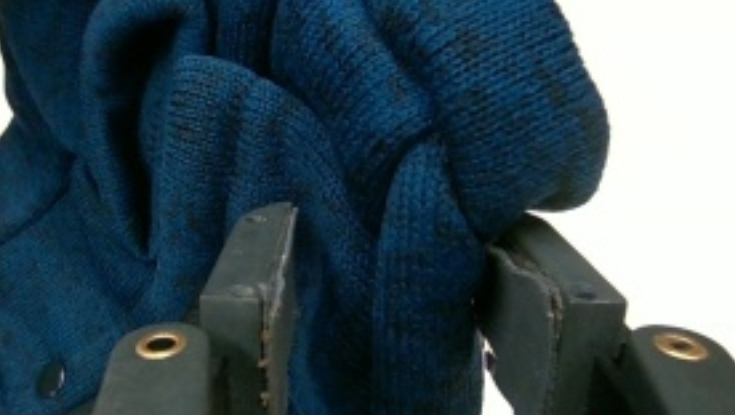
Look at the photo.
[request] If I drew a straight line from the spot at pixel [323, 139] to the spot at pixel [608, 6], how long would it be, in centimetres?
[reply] About 25.6 cm, straight-line.
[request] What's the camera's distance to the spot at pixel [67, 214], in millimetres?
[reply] Its depth is about 203 mm.
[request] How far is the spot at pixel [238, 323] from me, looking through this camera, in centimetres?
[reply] Close to 7.1 cm.
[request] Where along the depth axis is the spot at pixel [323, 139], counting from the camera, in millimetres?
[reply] It's roughly 110 mm from the lens.
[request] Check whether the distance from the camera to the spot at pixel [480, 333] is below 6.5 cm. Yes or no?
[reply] no
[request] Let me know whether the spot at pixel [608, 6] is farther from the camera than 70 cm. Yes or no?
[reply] no
